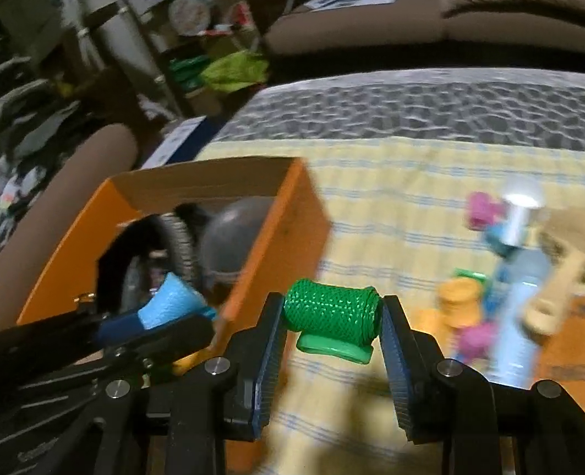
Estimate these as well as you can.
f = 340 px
Quick sanity check: the spot at pixel [287, 69] more than 2000 mm out from the camera?
=> No
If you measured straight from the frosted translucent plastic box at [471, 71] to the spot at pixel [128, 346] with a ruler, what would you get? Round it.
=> Frosted translucent plastic box not found
Point to the box, then give the depth in millimeters.
=> [280, 256], 241 mm
camera to the spot at pixel [216, 10] distance pls
A rough figure will do.
=> Approx. 1367 mm
At which pixel can you see the yellow checked cloth, and how far away, in millimeters?
=> [450, 179], 319 mm
